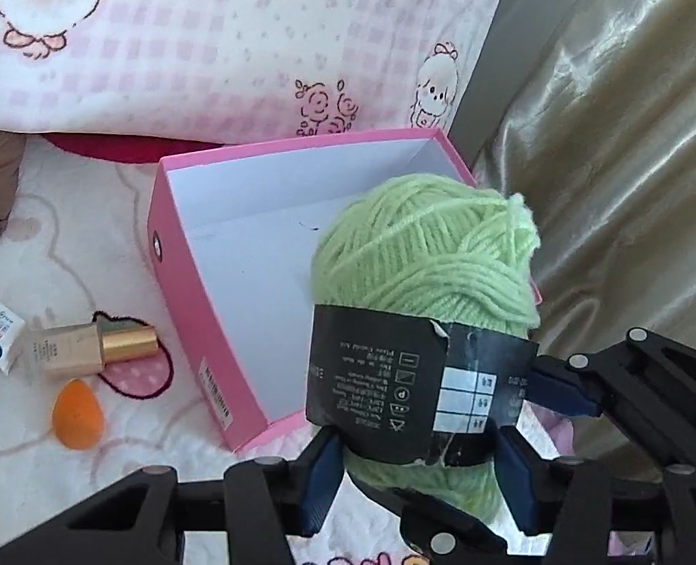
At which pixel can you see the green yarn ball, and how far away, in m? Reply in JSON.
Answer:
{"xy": [428, 279], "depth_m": 0.139}

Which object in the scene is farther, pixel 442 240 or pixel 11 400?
pixel 11 400

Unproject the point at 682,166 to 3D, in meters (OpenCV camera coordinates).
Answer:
(0.484, -0.182, 0.623)

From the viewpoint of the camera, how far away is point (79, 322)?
1.207ft

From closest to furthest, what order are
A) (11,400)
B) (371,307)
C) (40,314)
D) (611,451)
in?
1. (371,307)
2. (11,400)
3. (40,314)
4. (611,451)

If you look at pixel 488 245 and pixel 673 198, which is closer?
pixel 488 245

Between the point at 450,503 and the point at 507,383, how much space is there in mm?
41

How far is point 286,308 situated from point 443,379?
330 mm

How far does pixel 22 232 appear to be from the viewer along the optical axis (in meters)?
0.371

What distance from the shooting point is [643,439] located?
5.45 inches

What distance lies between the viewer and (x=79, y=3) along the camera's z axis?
29.4cm

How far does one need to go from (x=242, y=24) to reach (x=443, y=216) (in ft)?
1.219

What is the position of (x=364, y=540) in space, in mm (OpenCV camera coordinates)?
(9, 208, 377)

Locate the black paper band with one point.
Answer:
(411,399)

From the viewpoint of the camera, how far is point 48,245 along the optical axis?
0.378 metres

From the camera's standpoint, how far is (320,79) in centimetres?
49.9

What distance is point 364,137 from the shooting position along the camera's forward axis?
448mm

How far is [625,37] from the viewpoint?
0.607m

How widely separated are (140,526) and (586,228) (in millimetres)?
821
